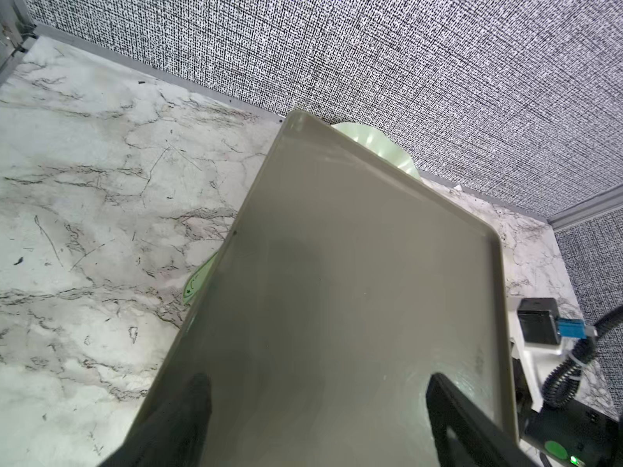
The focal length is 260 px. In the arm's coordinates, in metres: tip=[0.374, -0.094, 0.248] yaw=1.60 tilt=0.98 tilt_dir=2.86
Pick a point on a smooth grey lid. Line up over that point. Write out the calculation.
Smooth grey lid: at (336, 263)
Where the gripper would land: (280, 379)
Gap right in the picture ~ 0.030 m
Gap up in the picture ~ 0.057 m
Picture right, in the arm's axes = (cos(yaw), sin(yaw)) = (cos(1.60), sin(1.60)) = (-0.029, 1.000)
Picture up, in the arm's axes = (-sin(yaw), cos(yaw)) = (-1.000, -0.029)
Move = gap right * picture right + gap up * picture up = 0.030 * (-0.029, 1.000) + 0.057 * (-1.000, -0.029) = (-0.058, 0.028) m
Goal = tip + move = (0.374, -0.094) + (-0.058, 0.028) = (0.316, -0.066) m
Distance to move = sqrt((-0.058)**2 + 0.028**2) = 0.064 m
Already lined up (within 0.02 m)? 0.064 >= 0.02, so no
